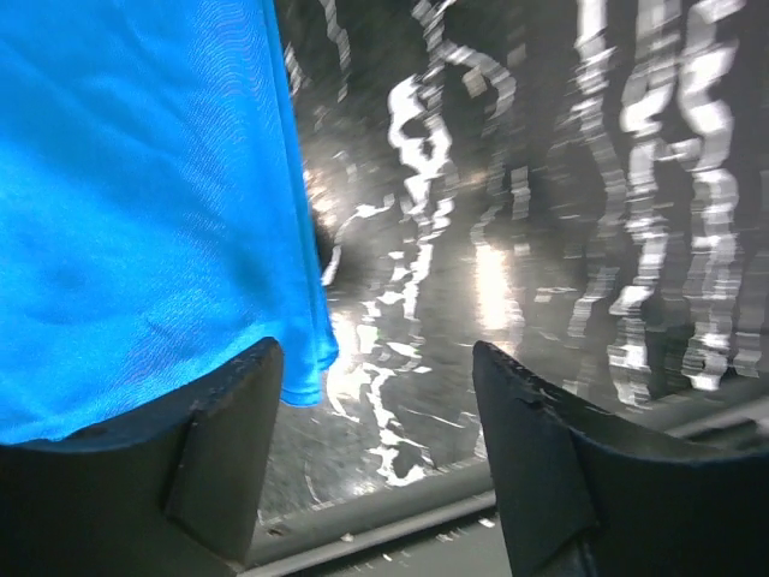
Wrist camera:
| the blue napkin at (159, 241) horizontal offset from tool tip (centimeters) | 9.0 left |
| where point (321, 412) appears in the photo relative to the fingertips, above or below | below |
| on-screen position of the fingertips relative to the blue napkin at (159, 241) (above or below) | below |
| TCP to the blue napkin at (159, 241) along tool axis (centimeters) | 5.5 |
